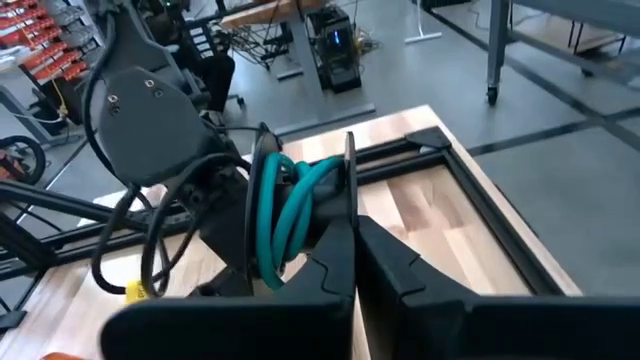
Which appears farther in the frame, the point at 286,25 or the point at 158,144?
the point at 286,25

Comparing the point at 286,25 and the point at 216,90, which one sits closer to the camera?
the point at 286,25

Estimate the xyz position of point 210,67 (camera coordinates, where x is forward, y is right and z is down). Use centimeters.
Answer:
(215.7, -71.8, -73.3)

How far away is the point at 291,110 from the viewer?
2.49 meters

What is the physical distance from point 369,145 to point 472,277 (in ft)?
1.00

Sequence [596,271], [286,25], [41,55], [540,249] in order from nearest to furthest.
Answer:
[540,249] < [596,271] < [286,25] < [41,55]

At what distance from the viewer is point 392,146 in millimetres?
559

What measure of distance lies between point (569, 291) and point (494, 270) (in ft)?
0.23

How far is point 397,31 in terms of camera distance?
3276mm

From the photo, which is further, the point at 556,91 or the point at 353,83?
the point at 353,83

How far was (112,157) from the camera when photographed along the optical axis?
0.645ft

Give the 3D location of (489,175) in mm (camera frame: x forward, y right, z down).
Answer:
(1518, 804, -9)

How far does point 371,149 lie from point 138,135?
16.67 inches

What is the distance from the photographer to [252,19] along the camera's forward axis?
5.764 ft

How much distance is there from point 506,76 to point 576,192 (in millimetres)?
1111

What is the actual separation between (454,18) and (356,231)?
12.131 feet

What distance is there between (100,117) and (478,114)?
203.3cm

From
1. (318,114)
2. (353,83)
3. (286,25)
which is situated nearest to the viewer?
(286,25)

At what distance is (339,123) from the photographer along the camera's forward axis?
7.236ft

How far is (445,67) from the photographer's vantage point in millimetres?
2441

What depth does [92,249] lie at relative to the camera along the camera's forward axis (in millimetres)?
564

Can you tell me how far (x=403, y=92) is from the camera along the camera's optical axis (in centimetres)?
231.1

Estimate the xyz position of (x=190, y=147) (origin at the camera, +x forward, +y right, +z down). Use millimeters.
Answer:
(209, -82, -19)
